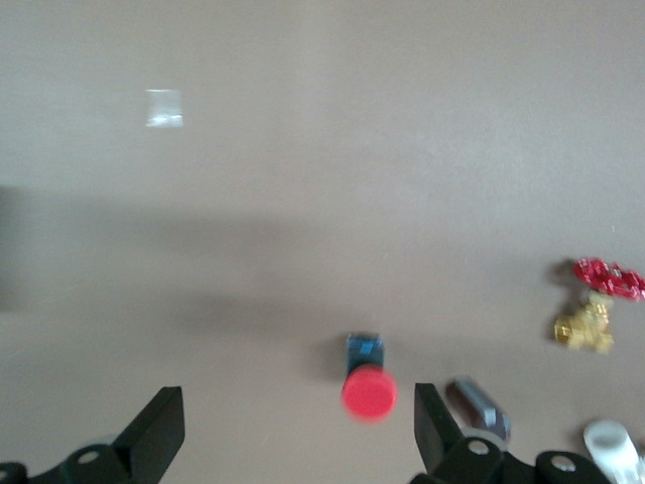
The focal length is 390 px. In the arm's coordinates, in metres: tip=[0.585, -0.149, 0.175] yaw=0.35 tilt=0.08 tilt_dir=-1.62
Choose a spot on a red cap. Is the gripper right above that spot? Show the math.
Red cap: pixel (369, 391)
Spot straight below the gripper: (319, 287)
Error right in the picture ≈ 0.036 m
Error up in the picture ≈ -0.055 m
Picture right, in the arm's axes = (cos(yaw), sin(yaw)) = (cos(0.35), sin(0.35)) = (0.939, 0.343)
Picture up, in the arm's axes = (-sin(yaw), cos(yaw)) = (-0.343, 0.939)
Move = error right * picture right + error up * picture up = 0.036 * (0.939, 0.343) + (-0.055) * (-0.343, 0.939) = (0.053, -0.039) m
New position = tip + move = (0.585, -0.149) + (0.053, -0.039) = (0.638, -0.188) m
Length of the move = sqrt(0.053^2 + (-0.039)^2) = 0.066 m
Lined up (within 0.02 m)? 0.066 >= 0.02, so no
